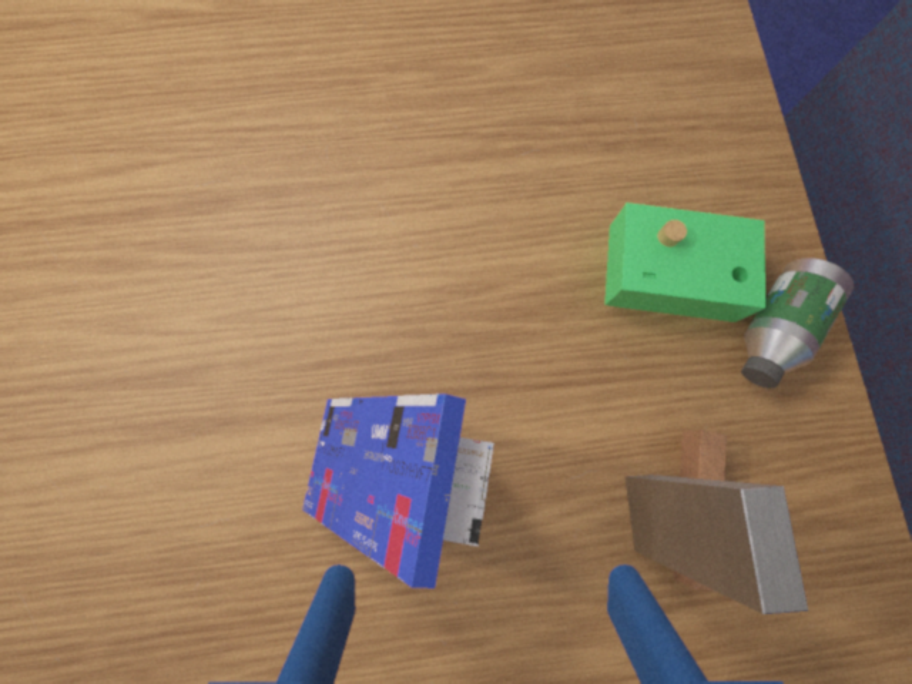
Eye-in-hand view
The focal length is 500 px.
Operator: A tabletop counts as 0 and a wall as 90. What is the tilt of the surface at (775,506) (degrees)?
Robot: roughly 0 deg
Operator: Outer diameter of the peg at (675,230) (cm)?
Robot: roughly 2 centimetres
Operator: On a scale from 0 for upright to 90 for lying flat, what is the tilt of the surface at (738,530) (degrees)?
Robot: roughly 0 deg
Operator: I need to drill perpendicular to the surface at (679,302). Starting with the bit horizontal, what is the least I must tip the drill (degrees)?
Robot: roughly 2 deg
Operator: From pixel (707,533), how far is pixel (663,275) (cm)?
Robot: roughly 22 centimetres
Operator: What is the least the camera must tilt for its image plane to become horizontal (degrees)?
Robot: roughly 13 deg
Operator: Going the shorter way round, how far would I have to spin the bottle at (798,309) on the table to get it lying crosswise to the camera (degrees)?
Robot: roughly 54 deg
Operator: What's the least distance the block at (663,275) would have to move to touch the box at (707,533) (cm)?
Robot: roughly 15 centimetres
